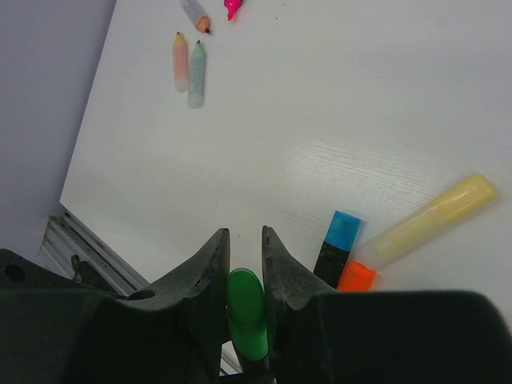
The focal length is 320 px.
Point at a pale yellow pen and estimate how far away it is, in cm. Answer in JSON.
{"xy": [436, 220], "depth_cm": 24.8}
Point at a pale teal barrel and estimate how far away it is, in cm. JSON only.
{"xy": [195, 74], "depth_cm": 45.7}
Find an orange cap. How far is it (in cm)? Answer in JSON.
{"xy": [357, 277], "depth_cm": 28.2}
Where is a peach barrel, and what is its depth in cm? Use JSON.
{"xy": [181, 62], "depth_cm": 47.8}
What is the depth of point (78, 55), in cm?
63.9
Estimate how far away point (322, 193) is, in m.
0.33
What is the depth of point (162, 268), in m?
0.46
